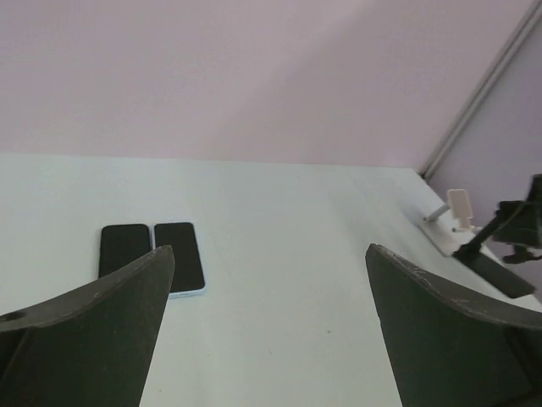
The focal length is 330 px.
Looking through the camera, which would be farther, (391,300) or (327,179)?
(327,179)

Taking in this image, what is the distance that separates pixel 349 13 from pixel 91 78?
19.57 inches

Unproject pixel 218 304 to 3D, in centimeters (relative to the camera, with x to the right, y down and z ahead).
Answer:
(-8.6, 15.1, 50.8)

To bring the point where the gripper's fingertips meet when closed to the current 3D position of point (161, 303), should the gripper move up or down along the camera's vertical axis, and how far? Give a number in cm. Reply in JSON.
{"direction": "down", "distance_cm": 2.1}

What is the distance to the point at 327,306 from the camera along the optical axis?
561 mm

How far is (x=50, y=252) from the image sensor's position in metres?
0.50

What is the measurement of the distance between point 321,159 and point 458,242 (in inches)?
15.49

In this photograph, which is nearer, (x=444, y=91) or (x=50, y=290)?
(x=50, y=290)

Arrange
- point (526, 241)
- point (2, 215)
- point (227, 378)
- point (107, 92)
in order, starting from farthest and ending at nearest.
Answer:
point (107, 92), point (2, 215), point (526, 241), point (227, 378)

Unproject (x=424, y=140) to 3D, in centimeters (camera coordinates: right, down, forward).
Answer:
(43.8, -19.1, 95.6)

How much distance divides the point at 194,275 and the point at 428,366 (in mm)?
470

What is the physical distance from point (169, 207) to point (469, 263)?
1.846 feet

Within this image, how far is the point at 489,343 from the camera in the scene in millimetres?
64

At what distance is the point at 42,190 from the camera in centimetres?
58.1

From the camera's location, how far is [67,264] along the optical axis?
489 mm

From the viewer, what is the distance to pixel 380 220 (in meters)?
0.78

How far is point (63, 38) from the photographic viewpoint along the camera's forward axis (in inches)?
20.85

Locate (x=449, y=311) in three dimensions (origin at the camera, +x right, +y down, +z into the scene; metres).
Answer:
(0.042, 0.025, 0.078)

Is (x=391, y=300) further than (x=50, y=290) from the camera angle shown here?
No

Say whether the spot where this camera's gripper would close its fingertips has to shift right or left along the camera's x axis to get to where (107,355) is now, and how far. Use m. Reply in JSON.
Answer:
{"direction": "left", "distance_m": 0.044}

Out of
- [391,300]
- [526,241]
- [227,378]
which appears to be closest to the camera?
[391,300]

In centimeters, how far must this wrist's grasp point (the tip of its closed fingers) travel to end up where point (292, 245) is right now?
50.1

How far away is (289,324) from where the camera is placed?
51.6 cm

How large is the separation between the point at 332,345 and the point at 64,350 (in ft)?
1.62

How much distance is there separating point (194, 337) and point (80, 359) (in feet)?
1.36

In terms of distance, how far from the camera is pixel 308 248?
65.2 cm

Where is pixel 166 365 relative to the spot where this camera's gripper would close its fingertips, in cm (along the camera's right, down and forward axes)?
(-13.7, 18.8, 27.4)
